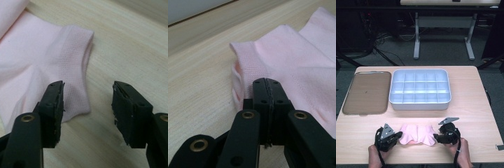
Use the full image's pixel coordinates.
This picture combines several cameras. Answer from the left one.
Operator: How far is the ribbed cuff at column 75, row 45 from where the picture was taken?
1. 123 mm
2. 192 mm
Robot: 1
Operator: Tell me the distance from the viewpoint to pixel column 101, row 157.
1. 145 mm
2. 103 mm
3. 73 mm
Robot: 2
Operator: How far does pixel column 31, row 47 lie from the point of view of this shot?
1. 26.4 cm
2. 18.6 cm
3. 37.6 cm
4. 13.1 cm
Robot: 4
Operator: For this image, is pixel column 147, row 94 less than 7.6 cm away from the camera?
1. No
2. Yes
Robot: 1
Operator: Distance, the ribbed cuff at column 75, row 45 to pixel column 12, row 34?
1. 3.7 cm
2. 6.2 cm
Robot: 2
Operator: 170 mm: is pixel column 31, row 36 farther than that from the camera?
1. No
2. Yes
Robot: 1
